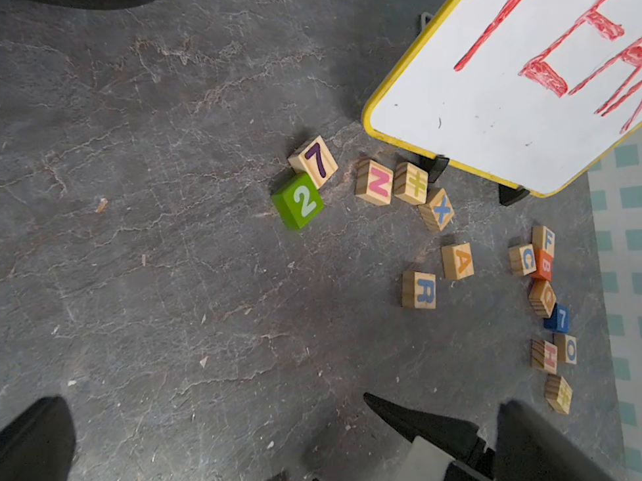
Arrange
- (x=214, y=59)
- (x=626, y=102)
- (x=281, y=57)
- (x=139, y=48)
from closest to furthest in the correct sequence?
(x=139, y=48) < (x=214, y=59) < (x=281, y=57) < (x=626, y=102)

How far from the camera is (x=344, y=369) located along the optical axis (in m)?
0.367

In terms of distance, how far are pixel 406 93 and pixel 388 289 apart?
0.524 feet

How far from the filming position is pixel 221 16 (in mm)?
300

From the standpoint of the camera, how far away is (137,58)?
0.259 m

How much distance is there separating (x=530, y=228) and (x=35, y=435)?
1.940ft

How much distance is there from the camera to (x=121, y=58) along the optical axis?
9.95 inches

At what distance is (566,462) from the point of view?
85 mm

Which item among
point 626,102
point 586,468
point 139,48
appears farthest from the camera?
point 626,102

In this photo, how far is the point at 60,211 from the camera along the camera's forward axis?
231 mm

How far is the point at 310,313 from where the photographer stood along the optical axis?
345 mm

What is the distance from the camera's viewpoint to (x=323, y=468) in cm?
34.9

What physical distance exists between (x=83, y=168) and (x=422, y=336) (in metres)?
0.321

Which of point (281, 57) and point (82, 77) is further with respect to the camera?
point (281, 57)

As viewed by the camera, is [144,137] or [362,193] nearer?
[144,137]

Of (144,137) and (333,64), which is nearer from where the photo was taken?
(144,137)

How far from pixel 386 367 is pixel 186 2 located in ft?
1.033

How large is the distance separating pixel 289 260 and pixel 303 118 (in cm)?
10.7

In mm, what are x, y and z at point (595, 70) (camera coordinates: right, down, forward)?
(245, -146, 406)

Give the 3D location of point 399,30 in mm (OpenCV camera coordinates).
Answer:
(79, -201, 433)

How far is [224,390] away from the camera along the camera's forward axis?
296mm

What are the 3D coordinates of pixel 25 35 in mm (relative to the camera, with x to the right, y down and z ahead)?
(-164, -106, 218)

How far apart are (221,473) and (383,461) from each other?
0.492 ft
